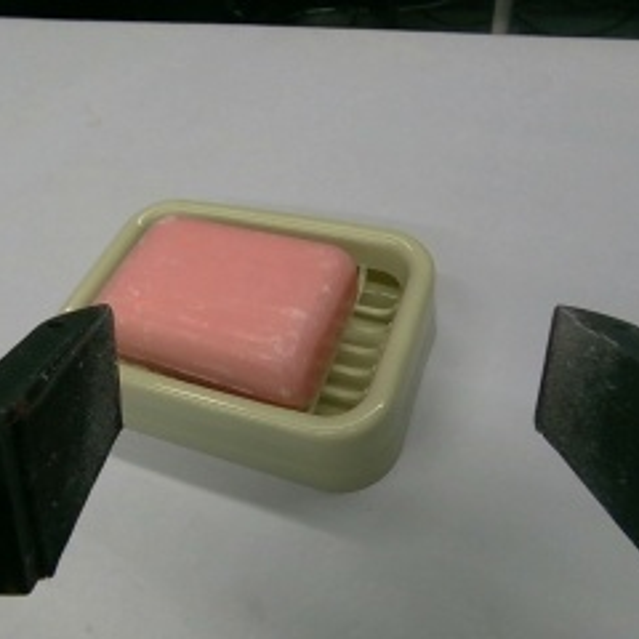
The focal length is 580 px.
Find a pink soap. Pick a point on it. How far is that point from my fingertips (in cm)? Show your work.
Where the fingertips would meet: pixel (327, 352), depth ≈ 11.2 cm
Pink soap: pixel (230, 307), depth ≈ 17.8 cm
Ahead = object depth - fingertip depth = 17.8 - 11.2 = 6.6 cm
Right of the fingertips ≈ -2.4 cm
Down from the fingertips ≈ -1.0 cm
Total distance = sqrt(ahead^2 + right^2 + down^2) = sqrt(6.6^2 + (-2.4)^2 + (-1.0)^2) = 7.1 cm
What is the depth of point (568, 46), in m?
0.316
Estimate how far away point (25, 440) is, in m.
0.067
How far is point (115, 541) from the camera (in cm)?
18.2
